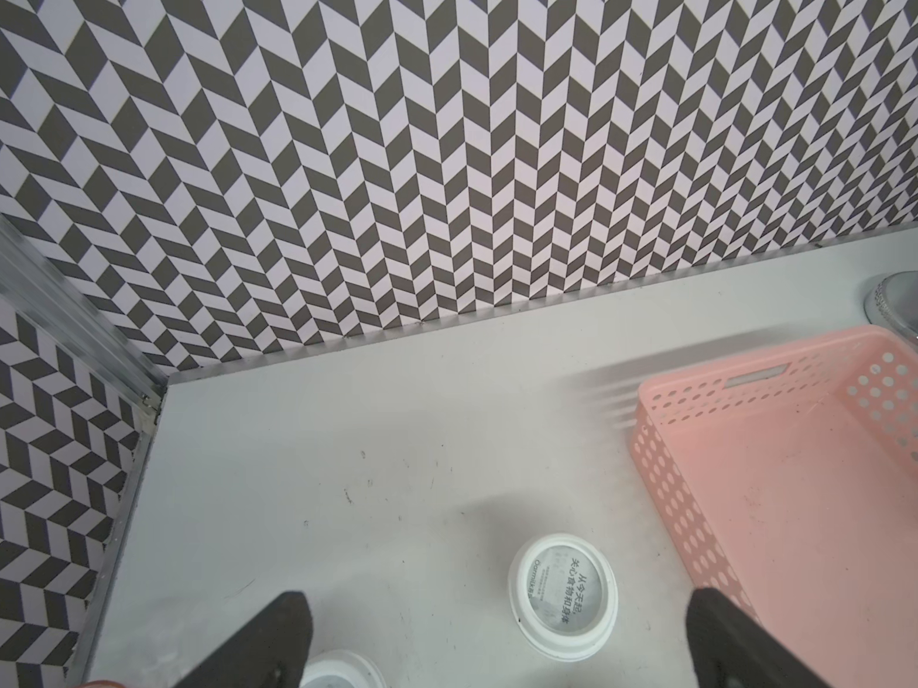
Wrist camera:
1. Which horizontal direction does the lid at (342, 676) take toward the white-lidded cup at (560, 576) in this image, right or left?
Right.
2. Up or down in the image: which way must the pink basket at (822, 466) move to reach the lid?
Down.
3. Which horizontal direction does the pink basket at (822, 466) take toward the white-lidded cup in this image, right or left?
Left.
